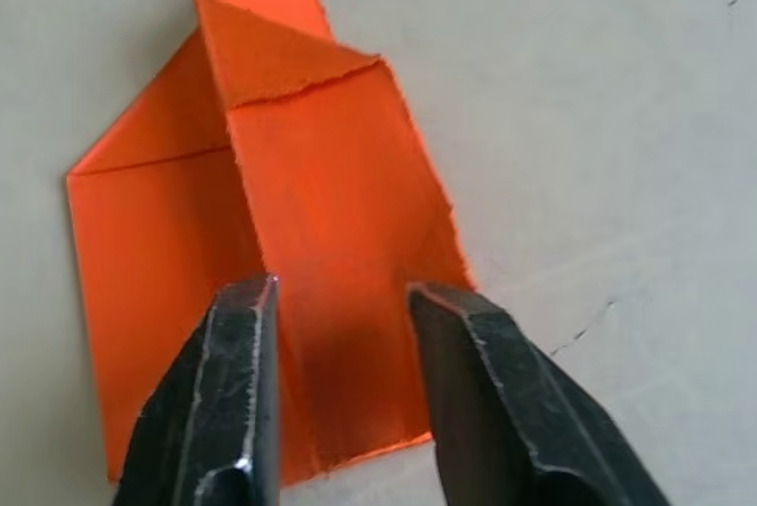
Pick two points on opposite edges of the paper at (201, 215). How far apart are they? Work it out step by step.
True size ≈ 7.9 cm
Opposite edges: (75, 233), (437, 182)
Size in the image = √((437 − 75)² + (233 − 182)²) = 366 px
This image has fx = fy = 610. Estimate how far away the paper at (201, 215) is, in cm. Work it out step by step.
Depth = focal length × true size / size in the image = 610 × 7.9 / 366 = 13.2 cm
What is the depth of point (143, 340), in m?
0.122
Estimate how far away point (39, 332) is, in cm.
13.0
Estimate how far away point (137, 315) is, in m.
0.124
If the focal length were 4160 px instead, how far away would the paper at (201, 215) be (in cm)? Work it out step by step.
Depth = focal length × true size / size in the image = 4160 × 7.9 / 366 = 89.8 cm
